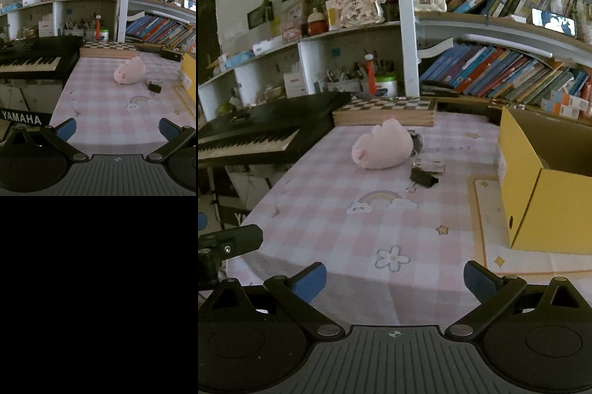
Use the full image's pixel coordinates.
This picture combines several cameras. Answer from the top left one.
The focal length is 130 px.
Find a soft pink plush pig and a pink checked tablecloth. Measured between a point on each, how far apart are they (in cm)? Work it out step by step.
Soft pink plush pig: pixel (130, 74), depth ≈ 38.7 cm
Pink checked tablecloth: pixel (105, 105), depth ≈ 32.7 cm
Difference across the image ≈ 11.2 cm
Depth difference = 38.7 − 32.7 = 6.0 cm
Distance = √(difference across the image² + depth difference²) = √(11.2² + 6.0²) = 12.7 cm
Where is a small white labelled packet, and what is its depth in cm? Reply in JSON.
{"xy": [154, 82], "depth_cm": 44.0}
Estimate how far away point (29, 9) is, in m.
0.727
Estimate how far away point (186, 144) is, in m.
0.072
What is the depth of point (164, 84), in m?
0.438
